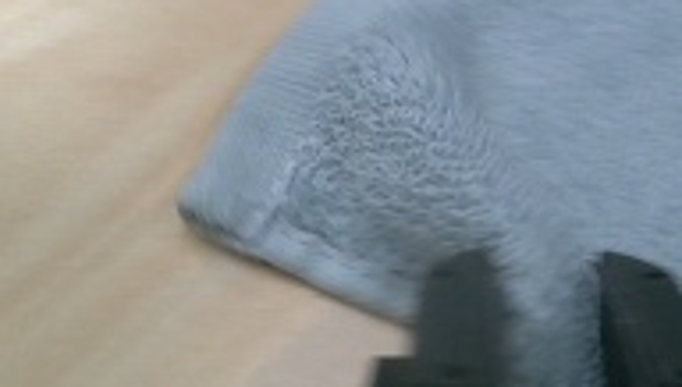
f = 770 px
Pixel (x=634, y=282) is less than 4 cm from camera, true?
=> No.
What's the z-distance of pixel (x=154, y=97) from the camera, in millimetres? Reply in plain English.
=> The depth of pixel (x=154, y=97) is 145 mm.
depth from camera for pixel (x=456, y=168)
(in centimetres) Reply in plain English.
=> Pixel (x=456, y=168) has a depth from the camera of 11 cm.
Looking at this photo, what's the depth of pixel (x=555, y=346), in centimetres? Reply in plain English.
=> From the lens, pixel (x=555, y=346) is about 9 cm away.
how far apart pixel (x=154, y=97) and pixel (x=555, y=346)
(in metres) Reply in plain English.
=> Taking depth into account, pixel (x=154, y=97) and pixel (x=555, y=346) are 0.09 m apart.
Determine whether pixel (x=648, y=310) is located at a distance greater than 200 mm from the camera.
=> No.
